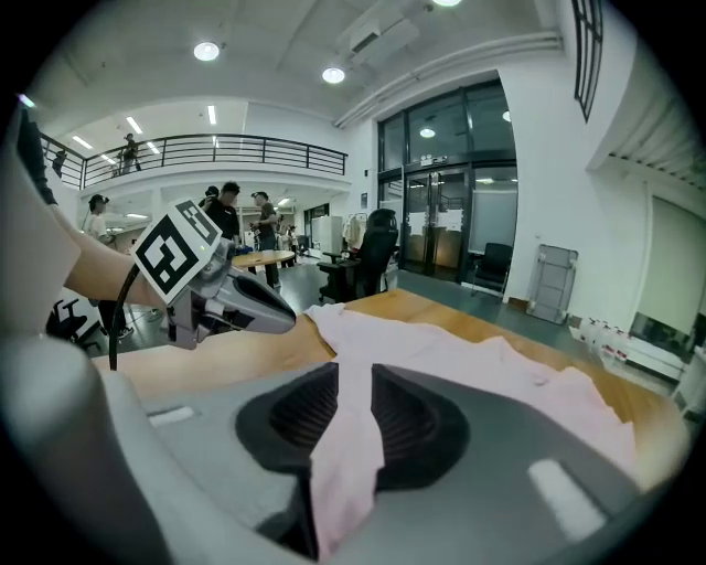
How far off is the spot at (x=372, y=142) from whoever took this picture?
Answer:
394.6 centimetres
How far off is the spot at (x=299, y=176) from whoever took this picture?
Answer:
402.1 centimetres
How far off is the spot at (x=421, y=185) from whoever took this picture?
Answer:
350.3 centimetres
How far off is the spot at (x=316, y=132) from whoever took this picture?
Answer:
403.2 centimetres
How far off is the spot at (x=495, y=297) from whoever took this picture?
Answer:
255.4 centimetres
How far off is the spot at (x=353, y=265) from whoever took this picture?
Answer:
130.6 centimetres
